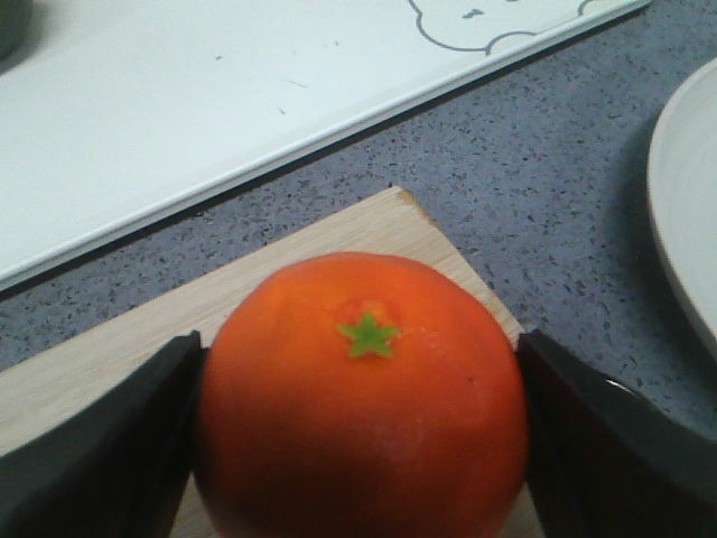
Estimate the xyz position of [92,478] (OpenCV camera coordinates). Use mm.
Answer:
(-34, 30, 70)

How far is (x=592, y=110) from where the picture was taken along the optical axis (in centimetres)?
23.1

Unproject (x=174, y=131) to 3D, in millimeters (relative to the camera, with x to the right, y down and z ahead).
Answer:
(-76, -46, 225)

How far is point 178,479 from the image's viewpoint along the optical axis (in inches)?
3.82

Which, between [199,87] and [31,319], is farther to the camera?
[199,87]

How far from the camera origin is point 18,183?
0.694 feet

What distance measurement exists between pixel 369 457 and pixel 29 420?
11.0 cm

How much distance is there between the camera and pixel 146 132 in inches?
8.87

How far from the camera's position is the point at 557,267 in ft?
0.611

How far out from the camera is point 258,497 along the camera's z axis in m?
0.085

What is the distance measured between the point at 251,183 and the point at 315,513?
0.487 feet

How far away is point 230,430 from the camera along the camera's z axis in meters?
0.090

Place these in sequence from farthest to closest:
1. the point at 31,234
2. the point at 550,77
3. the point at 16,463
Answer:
1. the point at 550,77
2. the point at 31,234
3. the point at 16,463

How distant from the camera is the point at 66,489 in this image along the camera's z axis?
65 millimetres

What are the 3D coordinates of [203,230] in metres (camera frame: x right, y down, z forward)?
(-0.056, -0.005, 0.199)

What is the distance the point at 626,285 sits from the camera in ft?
0.595

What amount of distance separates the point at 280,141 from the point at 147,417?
0.495 ft

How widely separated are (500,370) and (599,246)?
111 millimetres

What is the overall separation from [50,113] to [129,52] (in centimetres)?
4.7

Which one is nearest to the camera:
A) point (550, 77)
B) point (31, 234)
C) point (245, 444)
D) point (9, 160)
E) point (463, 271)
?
point (245, 444)

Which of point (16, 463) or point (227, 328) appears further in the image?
point (227, 328)

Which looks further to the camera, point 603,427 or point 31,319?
point 31,319

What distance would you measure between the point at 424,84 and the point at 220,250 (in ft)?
0.373
